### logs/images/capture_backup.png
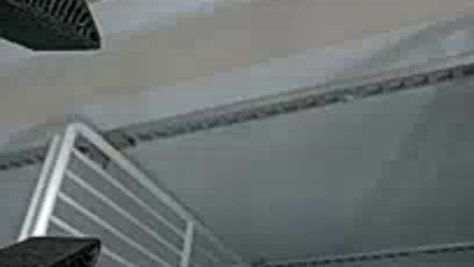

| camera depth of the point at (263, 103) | 0.329 metres. |
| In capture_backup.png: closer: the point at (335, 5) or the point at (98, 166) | The point at (335, 5). |
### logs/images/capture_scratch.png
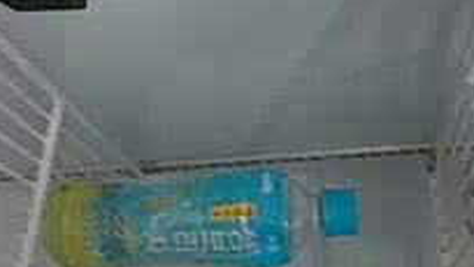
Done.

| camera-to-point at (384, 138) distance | 0.434 metres. |
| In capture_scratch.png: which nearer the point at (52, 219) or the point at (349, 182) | The point at (52, 219). |
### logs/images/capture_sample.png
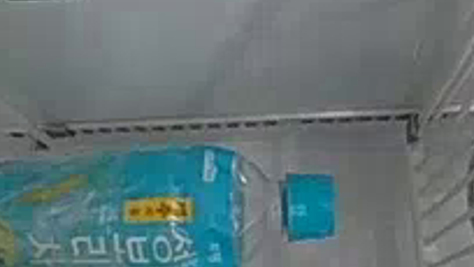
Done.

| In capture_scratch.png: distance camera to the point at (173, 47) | 0.326 metres. |
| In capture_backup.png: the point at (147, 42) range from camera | 0.301 metres. |
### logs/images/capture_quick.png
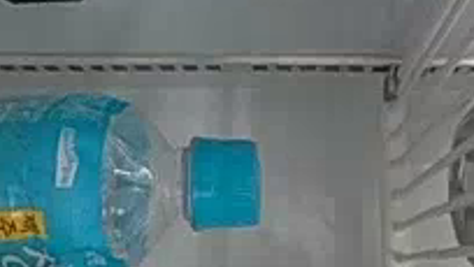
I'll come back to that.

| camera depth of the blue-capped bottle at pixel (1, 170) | 0.143 metres. |
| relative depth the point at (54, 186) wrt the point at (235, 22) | -0.112 metres. |
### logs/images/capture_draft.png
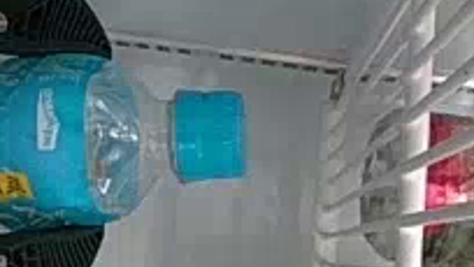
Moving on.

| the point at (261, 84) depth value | 0.362 metres. |
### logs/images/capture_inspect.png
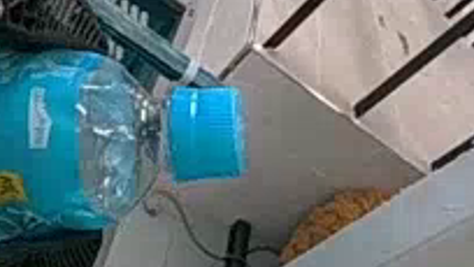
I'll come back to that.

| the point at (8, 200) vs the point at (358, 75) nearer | The point at (8, 200). |
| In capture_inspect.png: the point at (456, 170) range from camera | 0.253 metres. |
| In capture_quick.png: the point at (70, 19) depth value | 0.258 metres. |
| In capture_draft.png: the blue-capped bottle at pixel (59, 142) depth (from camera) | 0.154 metres. |
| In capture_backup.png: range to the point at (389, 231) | 0.484 metres. |
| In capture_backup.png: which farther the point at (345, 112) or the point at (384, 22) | The point at (345, 112). |
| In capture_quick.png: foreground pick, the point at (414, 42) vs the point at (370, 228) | The point at (414, 42). |
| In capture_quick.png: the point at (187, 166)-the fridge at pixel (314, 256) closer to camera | The point at (187, 166). |
